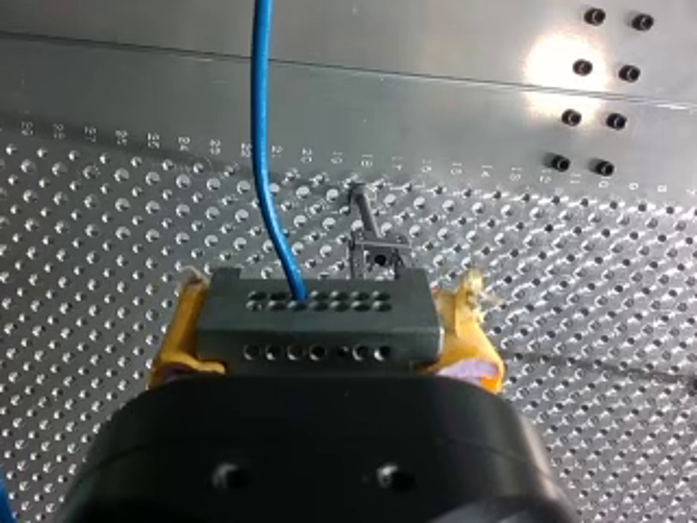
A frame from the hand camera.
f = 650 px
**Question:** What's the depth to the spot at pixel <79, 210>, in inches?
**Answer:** 17.0 in

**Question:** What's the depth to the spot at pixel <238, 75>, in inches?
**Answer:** 16.0 in

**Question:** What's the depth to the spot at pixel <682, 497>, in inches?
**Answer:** 21.7 in

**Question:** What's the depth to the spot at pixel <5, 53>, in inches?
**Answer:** 15.5 in

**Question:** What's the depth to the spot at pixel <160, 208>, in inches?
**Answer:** 17.1 in

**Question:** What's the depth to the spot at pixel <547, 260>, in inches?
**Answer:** 18.4 in

